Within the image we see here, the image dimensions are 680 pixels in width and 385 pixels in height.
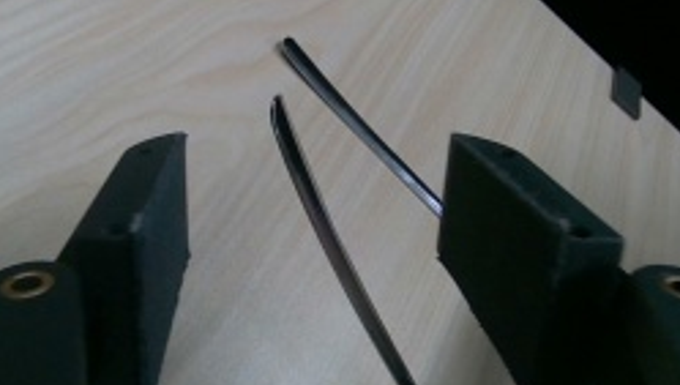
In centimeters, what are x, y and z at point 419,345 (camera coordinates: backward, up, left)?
(-19.6, -4.8, -2.4)

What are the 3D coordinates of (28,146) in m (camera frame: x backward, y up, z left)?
(-0.148, 0.012, 0.083)

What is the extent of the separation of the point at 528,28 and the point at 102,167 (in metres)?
0.289

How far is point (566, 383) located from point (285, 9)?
19.3 centimetres

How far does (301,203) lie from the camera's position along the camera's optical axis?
0.195m

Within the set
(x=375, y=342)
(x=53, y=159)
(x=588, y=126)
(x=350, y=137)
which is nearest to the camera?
(x=53, y=159)

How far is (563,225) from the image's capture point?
77mm

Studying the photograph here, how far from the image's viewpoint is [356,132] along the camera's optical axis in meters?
0.228

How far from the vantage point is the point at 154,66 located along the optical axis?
0.185 meters

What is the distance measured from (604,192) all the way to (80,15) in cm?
26.1

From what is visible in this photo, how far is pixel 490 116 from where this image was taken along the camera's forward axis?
0.952 ft

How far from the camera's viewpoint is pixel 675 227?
1.115 ft

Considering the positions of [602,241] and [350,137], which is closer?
[602,241]

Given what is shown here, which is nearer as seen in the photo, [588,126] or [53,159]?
[53,159]

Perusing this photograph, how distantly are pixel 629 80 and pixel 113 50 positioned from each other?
345 mm

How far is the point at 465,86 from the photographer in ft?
0.953

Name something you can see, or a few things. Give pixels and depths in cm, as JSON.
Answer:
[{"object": "thin handle", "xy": [342, 268], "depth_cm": 19.2}]

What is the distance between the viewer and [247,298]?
167 mm
